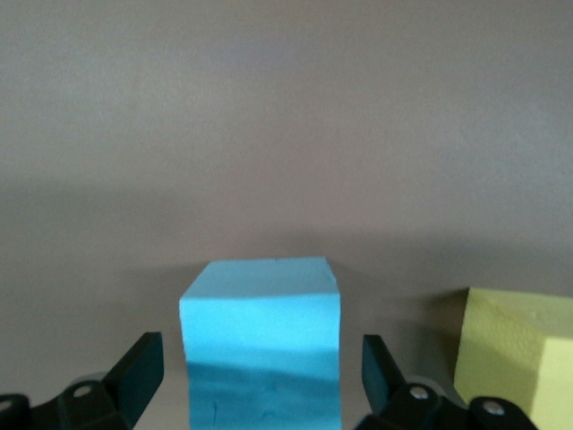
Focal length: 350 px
[INFO] camera range gap point x=486, y=236 over the yellow cube at x=519, y=345: 3.8 centimetres.
[INFO] front-most of point x=132, y=114, point x=326, y=277: Point x=326, y=277.
[INFO] distance from camera to point x=396, y=323: 19.3 centimetres.
[INFO] estimated depth of point x=534, y=81: 17.8 centimetres.
